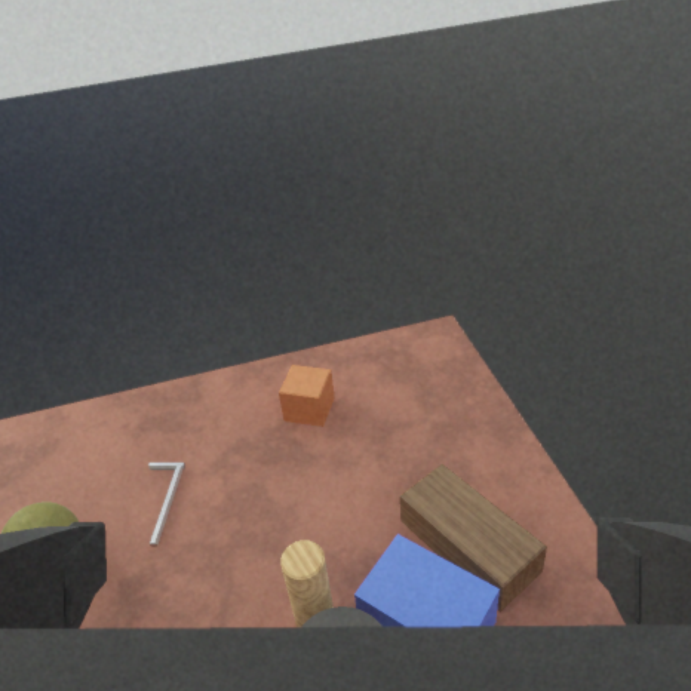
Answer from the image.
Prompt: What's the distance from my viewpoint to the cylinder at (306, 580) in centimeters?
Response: 31.2 centimeters

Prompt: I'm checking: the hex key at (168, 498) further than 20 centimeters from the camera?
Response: Yes

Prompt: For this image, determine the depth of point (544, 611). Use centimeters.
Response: 36.3 centimeters

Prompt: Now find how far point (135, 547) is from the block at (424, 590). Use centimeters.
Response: 18.6 centimeters

